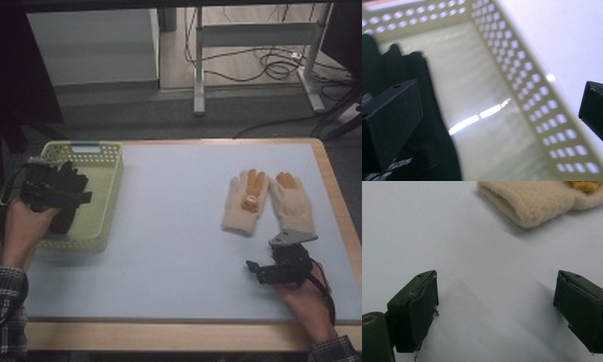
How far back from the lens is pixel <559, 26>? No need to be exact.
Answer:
about 0.29 metres
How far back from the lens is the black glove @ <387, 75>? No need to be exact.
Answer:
about 0.19 metres
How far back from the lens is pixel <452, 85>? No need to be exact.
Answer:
about 0.22 metres
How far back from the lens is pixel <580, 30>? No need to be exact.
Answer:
about 0.29 metres
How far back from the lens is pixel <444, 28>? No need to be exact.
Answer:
about 0.26 metres
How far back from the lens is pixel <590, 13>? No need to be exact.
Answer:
about 0.32 metres
